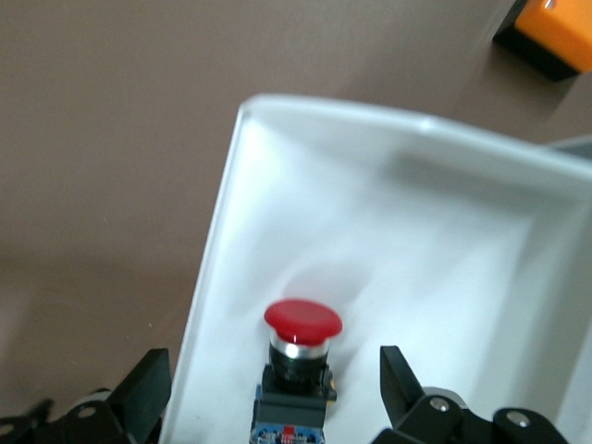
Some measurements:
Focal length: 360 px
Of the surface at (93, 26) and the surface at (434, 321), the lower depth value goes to the surface at (434, 321).
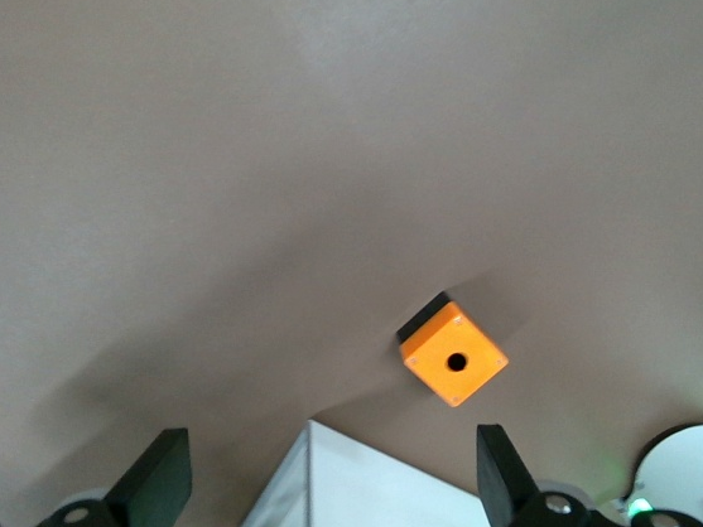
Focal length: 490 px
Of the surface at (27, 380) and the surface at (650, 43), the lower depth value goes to the surface at (650, 43).
